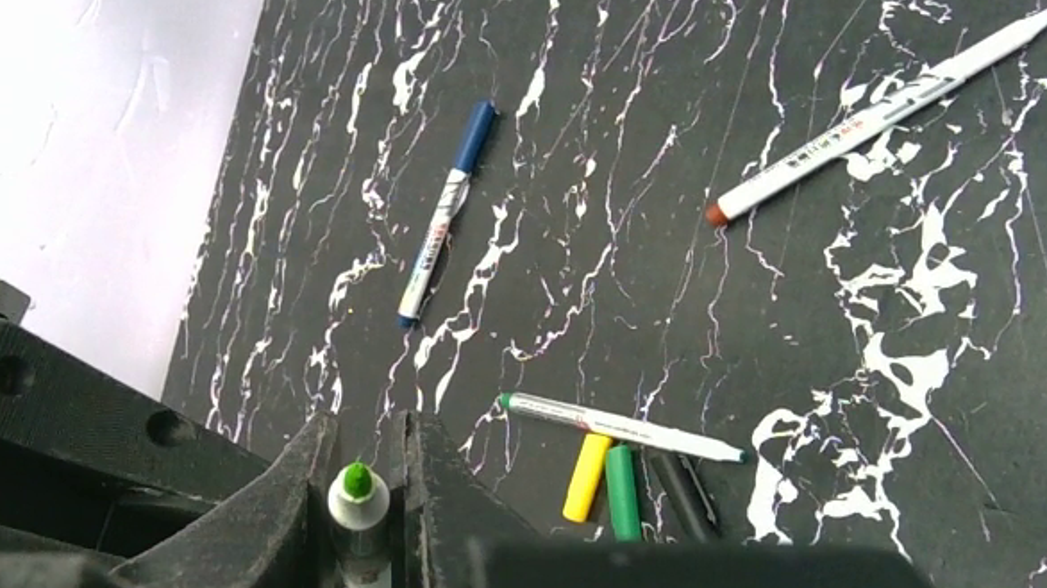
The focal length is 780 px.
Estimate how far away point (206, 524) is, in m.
0.089
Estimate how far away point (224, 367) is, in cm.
65.9
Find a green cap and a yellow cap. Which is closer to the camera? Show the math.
Green cap: at (352, 485), depth ≈ 10.8 cm
Yellow cap: at (594, 449), depth ≈ 35.3 cm
Comparison: 10.8 < 35.3
Closer: green cap
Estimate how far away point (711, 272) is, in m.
0.333
